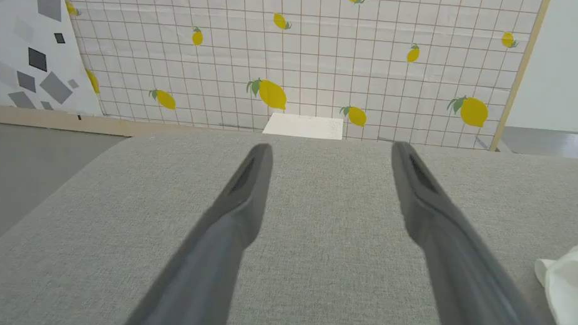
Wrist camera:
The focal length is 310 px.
[request] What's the distance between pixel (81, 126) and pixel (396, 109), in centimeters? Round it. Leave out the unit.
[reply] 108
[request] Is it the case that pixel (45, 72) is closer to the camera than pixel (444, 270)?
[reply] No
[request] How far is pixel (403, 35) from me, looking through this camera, in centimeters? Round it. Leave out the unit.
[reply] 76
[request] Depth of pixel (81, 126) from the viewer, in centimeters? Round it. Leave out the unit.
[reply] 113
